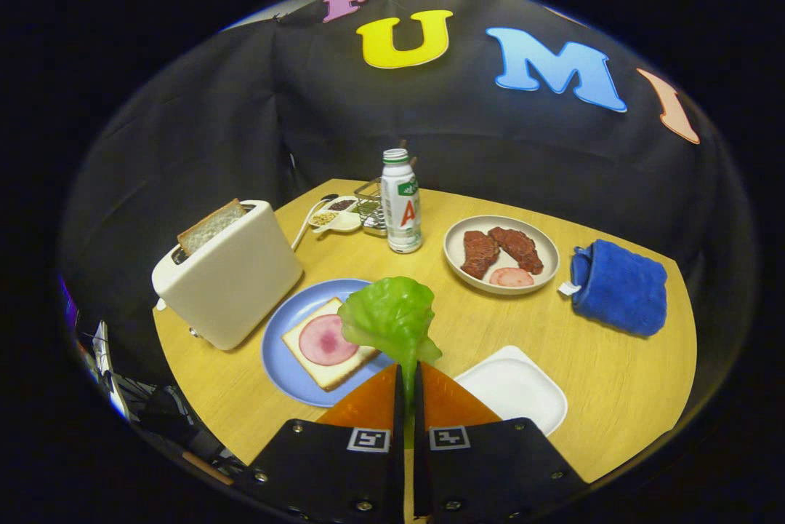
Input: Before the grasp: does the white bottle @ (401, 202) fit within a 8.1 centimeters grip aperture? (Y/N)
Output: Y.
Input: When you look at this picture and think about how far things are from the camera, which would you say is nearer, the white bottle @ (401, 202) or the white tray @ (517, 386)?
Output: white tray
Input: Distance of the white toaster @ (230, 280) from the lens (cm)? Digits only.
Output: 23.5
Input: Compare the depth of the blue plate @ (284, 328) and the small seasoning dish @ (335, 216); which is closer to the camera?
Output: blue plate
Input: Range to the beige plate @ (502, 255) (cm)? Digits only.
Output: 38.8
